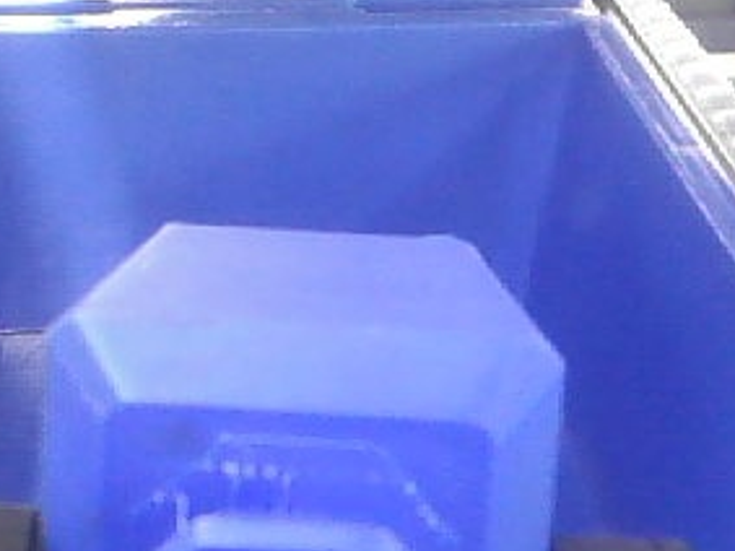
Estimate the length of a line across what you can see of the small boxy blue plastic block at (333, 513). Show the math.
Actual span ~ 4.0 cm
Opposite edges: (42, 500), (548, 524)
Apparent span = sqrt((548 - 42)**2 + (524 - 500)**2) = 507 px
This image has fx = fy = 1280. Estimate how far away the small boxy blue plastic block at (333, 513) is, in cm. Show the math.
Distance = focal length * actual span / apparent span = 1280 * 4.0 / 507 = 10.1 cm
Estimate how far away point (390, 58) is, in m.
0.593
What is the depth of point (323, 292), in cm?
11.0
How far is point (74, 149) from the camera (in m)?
0.610
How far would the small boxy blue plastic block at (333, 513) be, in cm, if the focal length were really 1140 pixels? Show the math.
Distance = focal length * actual span / apparent span = 1140 * 4.0 / 507 = 9.0 cm
